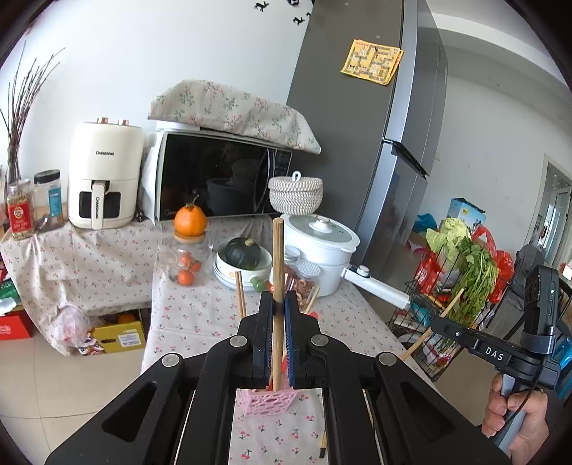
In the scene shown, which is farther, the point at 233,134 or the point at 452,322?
the point at 233,134

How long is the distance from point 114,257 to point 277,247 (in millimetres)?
614

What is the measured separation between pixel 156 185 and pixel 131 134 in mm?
170

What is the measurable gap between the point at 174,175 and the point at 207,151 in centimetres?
11.5

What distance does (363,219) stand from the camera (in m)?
0.79

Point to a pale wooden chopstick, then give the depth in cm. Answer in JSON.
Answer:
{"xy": [278, 272], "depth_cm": 12.3}

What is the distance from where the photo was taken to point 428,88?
66.3 centimetres

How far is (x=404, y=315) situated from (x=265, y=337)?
0.78 meters

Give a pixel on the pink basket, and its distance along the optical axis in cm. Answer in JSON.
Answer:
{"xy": [269, 402], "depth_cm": 25.5}

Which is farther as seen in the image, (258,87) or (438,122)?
(438,122)

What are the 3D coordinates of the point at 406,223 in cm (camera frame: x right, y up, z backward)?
(78.8, 11.2, -120.1)

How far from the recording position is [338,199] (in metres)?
0.86

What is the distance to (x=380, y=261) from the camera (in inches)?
41.95

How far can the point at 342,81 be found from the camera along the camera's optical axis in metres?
0.74

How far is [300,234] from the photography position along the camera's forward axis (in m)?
0.55

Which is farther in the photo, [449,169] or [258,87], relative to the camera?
[449,169]

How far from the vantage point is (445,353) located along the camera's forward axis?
46.5 centimetres

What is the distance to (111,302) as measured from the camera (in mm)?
502

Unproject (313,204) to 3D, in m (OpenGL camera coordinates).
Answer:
(0.103, 0.112, -0.650)
